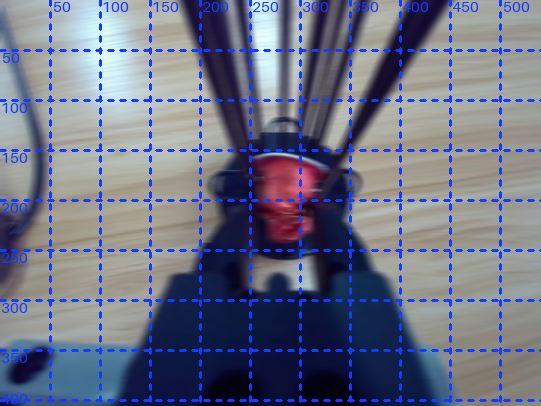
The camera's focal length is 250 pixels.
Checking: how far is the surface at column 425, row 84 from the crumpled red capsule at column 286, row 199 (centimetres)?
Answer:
23.7 cm
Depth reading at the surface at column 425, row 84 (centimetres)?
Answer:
25.1 cm
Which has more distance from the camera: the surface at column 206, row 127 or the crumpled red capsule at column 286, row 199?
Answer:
the surface at column 206, row 127
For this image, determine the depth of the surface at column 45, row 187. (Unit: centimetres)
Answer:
21.2 cm
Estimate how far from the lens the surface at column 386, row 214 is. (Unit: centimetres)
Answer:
21.8 cm
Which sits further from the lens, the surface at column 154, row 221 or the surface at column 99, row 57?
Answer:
the surface at column 99, row 57
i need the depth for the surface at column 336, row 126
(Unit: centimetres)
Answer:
23.7 cm
